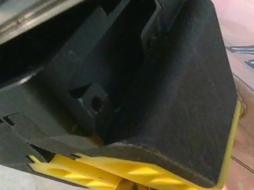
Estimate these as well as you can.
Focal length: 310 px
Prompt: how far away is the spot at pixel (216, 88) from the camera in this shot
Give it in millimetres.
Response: The camera is 87 millimetres from the spot at pixel (216, 88).

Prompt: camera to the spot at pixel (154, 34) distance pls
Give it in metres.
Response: It's 0.078 metres away.

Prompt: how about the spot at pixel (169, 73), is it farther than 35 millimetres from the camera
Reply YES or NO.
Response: YES

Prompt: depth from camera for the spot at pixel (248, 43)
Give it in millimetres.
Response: About 179 millimetres.

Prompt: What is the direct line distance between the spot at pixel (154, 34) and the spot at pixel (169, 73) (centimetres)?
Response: Estimated: 1.2 centimetres.

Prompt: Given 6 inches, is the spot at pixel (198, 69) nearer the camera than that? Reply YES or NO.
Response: YES

